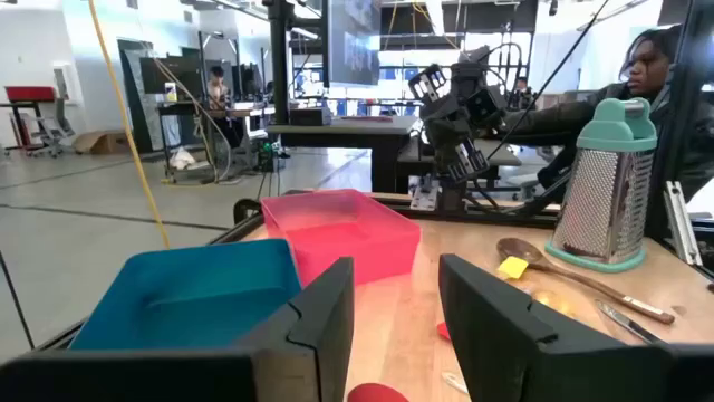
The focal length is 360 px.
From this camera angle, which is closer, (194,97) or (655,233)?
(655,233)

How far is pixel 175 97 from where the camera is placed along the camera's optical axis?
14.602 feet

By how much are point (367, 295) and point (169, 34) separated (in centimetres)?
600.2

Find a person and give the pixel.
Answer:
[654, 61]

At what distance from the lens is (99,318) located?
31.6cm

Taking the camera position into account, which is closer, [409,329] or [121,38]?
[409,329]

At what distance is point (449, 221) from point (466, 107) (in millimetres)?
246

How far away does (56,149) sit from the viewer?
5484 mm

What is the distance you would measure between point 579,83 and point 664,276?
496.6cm

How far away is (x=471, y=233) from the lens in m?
0.660

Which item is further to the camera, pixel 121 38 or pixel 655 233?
pixel 121 38

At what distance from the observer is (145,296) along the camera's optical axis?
427 millimetres

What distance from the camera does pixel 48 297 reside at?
6.609 feet

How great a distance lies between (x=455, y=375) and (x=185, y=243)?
9.020 ft

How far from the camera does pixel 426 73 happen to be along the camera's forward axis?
1.858 feet

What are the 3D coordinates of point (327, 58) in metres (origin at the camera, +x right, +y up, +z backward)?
(-0.088, 0.397, -0.978)

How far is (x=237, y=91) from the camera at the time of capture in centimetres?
496.3

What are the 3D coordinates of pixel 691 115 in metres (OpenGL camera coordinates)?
(0.528, 0.143, -0.570)
